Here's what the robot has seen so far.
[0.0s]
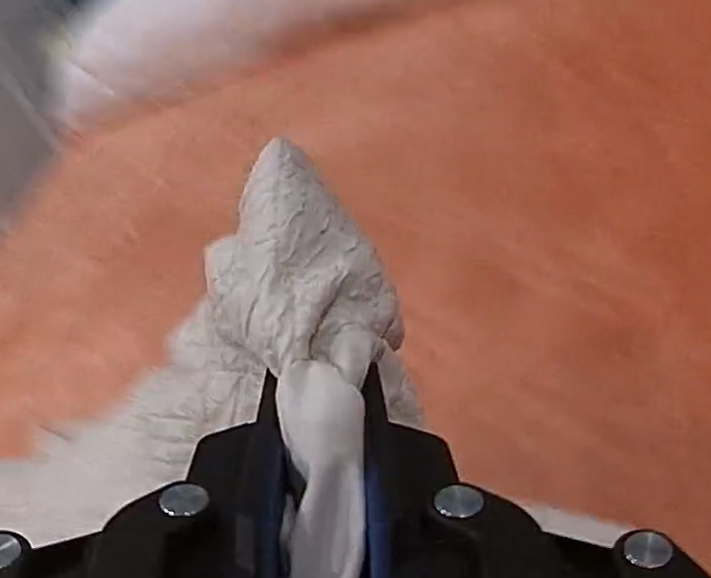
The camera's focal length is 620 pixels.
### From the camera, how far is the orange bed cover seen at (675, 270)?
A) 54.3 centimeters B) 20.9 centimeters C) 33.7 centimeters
C)

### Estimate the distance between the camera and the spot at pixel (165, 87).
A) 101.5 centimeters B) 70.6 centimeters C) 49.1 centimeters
A)

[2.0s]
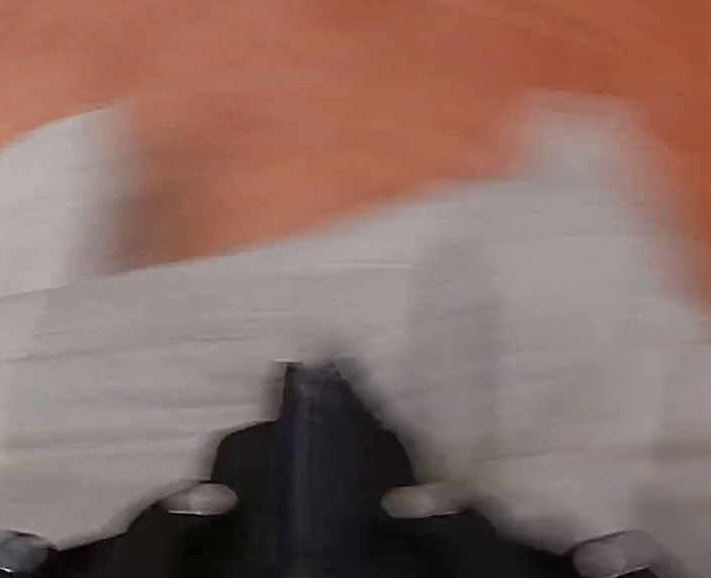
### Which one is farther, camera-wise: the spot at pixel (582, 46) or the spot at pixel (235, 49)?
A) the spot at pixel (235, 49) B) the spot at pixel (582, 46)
A)

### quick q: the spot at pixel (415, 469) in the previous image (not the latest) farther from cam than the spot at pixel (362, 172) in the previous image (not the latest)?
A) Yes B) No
B)

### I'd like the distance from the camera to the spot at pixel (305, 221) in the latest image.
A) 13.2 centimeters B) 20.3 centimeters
B)

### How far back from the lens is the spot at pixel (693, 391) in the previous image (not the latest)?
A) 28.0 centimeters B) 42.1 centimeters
A)

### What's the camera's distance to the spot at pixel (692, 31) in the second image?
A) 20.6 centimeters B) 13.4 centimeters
A)

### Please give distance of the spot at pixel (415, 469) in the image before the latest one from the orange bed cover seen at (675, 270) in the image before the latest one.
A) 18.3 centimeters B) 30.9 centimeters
B)

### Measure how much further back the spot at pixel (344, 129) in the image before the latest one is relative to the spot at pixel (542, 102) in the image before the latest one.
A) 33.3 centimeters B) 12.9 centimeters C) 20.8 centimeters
B)

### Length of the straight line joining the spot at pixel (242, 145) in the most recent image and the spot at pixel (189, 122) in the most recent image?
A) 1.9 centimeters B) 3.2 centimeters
B)

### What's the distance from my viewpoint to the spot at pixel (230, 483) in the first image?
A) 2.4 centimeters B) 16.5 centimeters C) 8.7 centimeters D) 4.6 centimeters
C)

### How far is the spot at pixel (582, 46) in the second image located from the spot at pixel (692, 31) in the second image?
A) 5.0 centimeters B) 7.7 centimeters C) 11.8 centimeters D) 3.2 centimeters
A)

